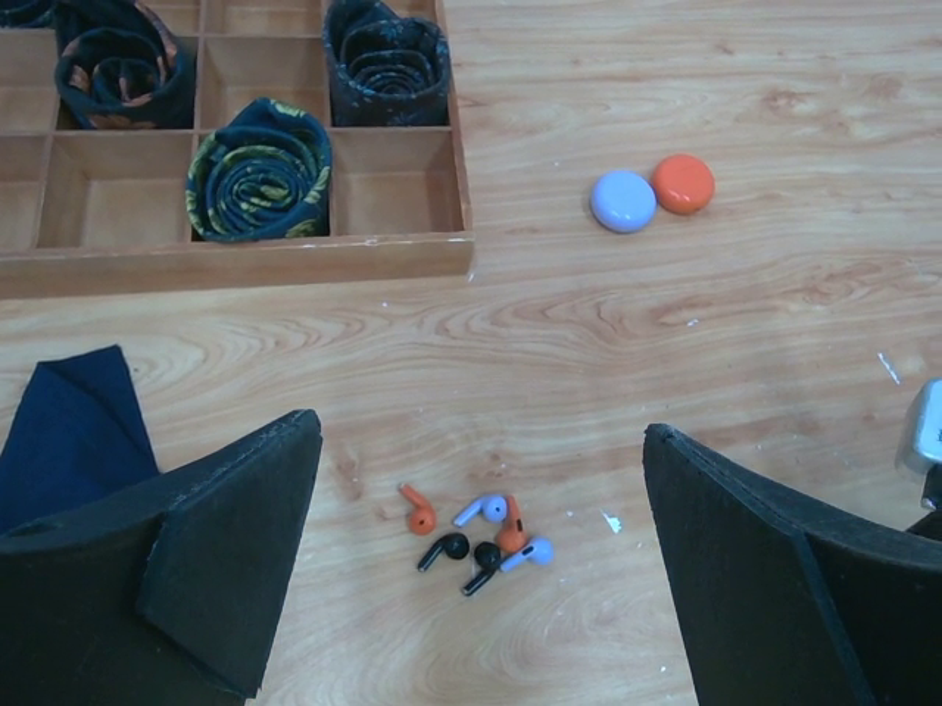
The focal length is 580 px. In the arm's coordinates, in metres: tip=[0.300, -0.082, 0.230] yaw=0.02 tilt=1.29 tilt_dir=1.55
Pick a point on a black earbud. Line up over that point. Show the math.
Black earbud: at (457, 547)
Spot straight below the gripper: (438, 530)
Error right in the image ≈ 0.012 m
Error up in the image ≈ -0.010 m
Image right, in the arm's axes = (cos(yaw), sin(yaw)) = (cos(0.02), sin(0.02)) = (1.000, 0.020)
Image up, in the arm's axes = (-sin(yaw), cos(yaw)) = (-0.020, 1.000)
Move = error right · image right + error up · image up = 0.012 · (1.000, 0.020) + (-0.010) · (-0.020, 1.000) = (0.012, -0.010) m
Goal = tip + move = (0.300, -0.082) + (0.012, -0.010) = (0.312, -0.092) m
Length of the move = √(0.012² + (-0.010)²) = 0.016 m
Lined up before moving (within 0.02 m)? 0.016 < 0.02, so yes
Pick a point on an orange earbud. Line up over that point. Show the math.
Orange earbud: at (423, 518)
Spot straight below the gripper: (438, 530)
Error right in the image ≈ -0.010 m
Error up in the image ≈ 0.005 m
Image right, in the arm's axes = (cos(yaw), sin(yaw)) = (cos(0.02), sin(0.02)) = (1.000, 0.020)
Image up, in the arm's axes = (-sin(yaw), cos(yaw)) = (-0.020, 1.000)
Move = error right · image right + error up · image up = -0.010 · (1.000, 0.020) + 0.005 · (-0.020, 1.000) = (-0.010, 0.005) m
Goal = tip + move = (0.300, -0.082) + (-0.010, 0.005) = (0.290, -0.077) m
Length of the move = √((-0.010)² + 0.005²) = 0.011 m
Lined up before moving (within 0.02 m)? 0.011 < 0.02, so yes
